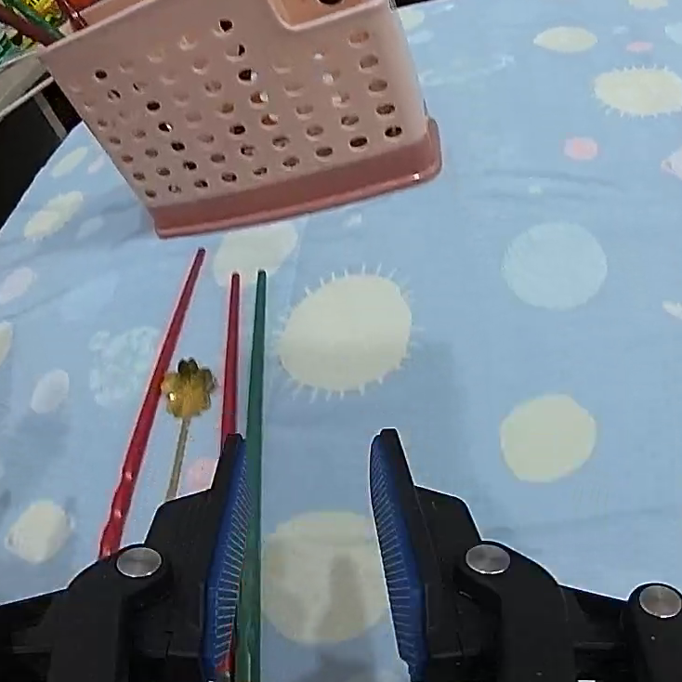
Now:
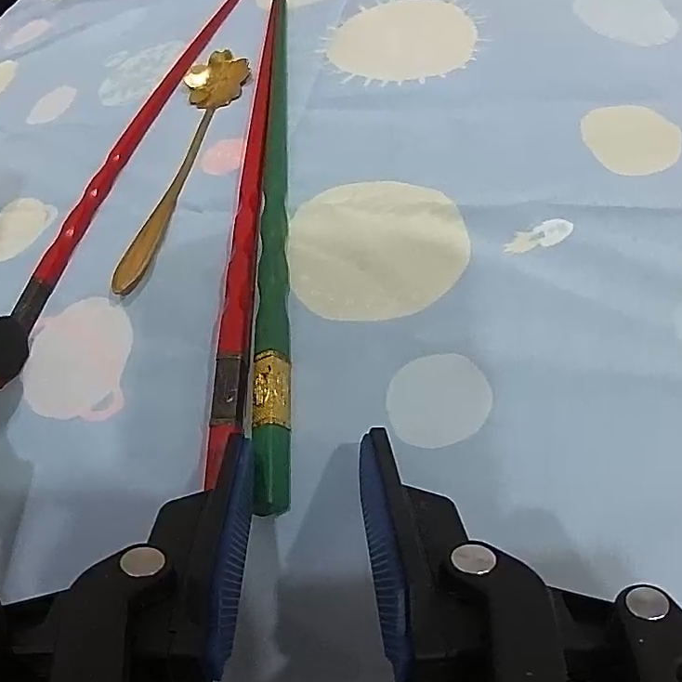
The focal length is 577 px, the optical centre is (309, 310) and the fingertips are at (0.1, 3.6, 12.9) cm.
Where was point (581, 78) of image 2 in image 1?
[506, 367]
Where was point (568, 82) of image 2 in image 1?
[493, 374]
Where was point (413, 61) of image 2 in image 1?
[353, 365]
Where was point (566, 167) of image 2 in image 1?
[486, 479]
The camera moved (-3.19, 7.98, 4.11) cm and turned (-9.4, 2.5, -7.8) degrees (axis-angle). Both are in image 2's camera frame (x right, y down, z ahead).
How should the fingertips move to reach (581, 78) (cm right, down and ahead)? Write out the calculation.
Same point in image 1: (506, 367)
Lens distortion: too large to triangulate
Depth by eye ≈ 17.8 cm
Right of the camera ≈ 9.7 cm
Down from the camera ≈ -8.3 cm
From the fingertips = (right, down, depth) - fingertips = (9.7, -8.3, 17.8) - (0.1, 3.6, 12.9) = (9.6, -11.9, 4.9) cm
Between the fingers? no
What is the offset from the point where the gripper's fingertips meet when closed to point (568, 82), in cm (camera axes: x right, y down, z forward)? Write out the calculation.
Same point in image 1: (493, 374)
Lens distortion: too large to triangulate
Depth by eye ≈ 17.9 cm
Right of the camera ≈ 9.2 cm
Down from the camera ≈ -8.1 cm
From the fingertips = (right, down, depth) - fingertips = (9.2, -8.1, 17.9) - (0.1, 3.6, 12.9) = (9.1, -11.7, 5.0) cm
Between the fingers? no
